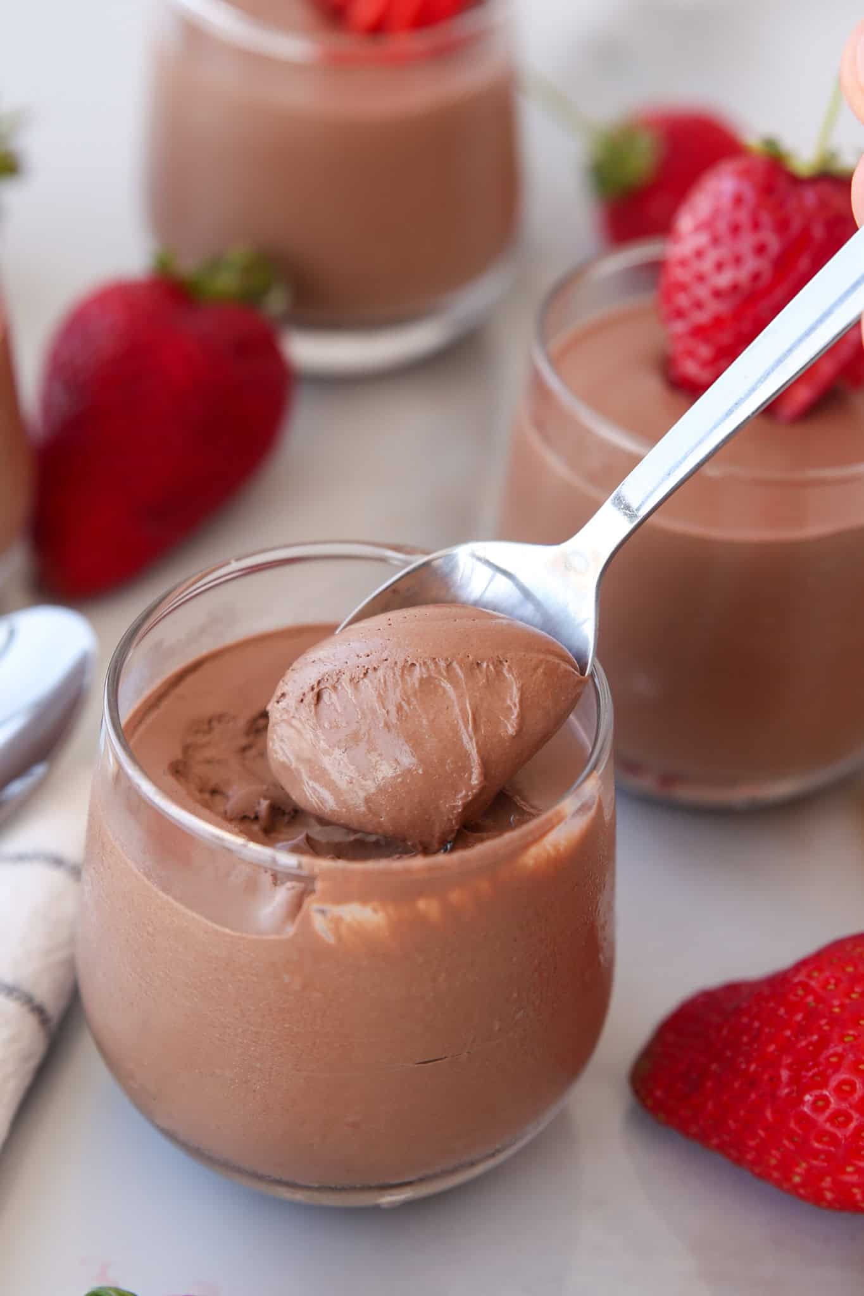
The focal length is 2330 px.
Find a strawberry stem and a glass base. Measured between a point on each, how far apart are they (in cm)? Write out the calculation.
Strawberry stem: pixel (231, 279), depth ≈ 46.5 cm
Glass base: pixel (367, 1193), depth ≈ 30.2 cm
Offset across the image ≈ 14.8 cm
Depth offset = 46.5 − 30.2 = 16.3 cm
Straight-line distance = √(offset across the image² + depth offset²) = √(14.8² + 16.3²) = 22.0 cm
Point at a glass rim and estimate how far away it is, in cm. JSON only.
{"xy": [238, 840], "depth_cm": 27.7}
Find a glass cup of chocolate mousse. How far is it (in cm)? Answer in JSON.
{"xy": [326, 916], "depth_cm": 27.6}
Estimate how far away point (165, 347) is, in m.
0.44
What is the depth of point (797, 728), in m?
0.37
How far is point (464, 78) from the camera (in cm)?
46.3
